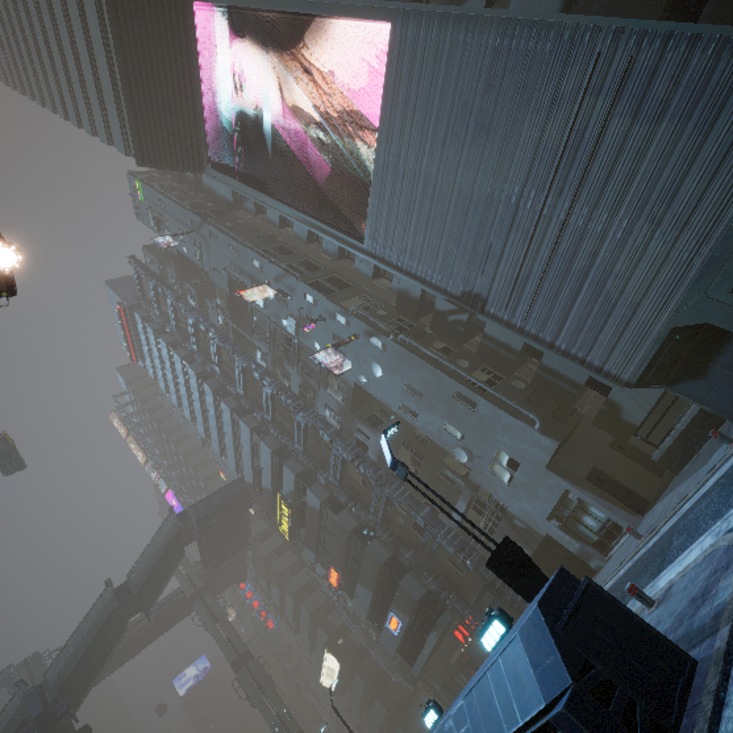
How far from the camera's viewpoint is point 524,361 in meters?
21.0

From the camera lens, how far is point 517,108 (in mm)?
13010

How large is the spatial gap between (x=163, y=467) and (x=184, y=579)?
809 inches

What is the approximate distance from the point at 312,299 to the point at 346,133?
69.2ft

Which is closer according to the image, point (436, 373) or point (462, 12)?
point (462, 12)

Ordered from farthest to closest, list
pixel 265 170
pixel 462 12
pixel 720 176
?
1. pixel 265 170
2. pixel 462 12
3. pixel 720 176

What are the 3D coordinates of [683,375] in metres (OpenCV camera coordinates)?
(9.94, 0.29, 13.30)

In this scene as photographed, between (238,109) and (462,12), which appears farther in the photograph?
(238,109)

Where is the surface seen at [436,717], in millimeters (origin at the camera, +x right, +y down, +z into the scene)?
(1946, 9861, 11917)

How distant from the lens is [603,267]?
13001 millimetres

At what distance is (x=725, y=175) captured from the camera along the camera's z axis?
10.3m

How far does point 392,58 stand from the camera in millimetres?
15295

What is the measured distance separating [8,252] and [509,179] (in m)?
13.7

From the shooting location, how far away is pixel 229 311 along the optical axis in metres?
36.0

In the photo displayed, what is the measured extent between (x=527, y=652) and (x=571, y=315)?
10.9 m

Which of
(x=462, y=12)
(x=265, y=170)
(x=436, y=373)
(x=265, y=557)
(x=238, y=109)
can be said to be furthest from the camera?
(x=265, y=557)

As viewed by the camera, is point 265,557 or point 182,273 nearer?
point 182,273

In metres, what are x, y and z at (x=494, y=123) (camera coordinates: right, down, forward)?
(4.14, -7.91, 13.66)

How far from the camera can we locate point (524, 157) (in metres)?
13.4

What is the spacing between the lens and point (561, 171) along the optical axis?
1283cm

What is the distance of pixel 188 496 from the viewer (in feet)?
198

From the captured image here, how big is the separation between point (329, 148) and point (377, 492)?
30626 mm

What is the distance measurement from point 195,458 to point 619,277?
61.9 meters
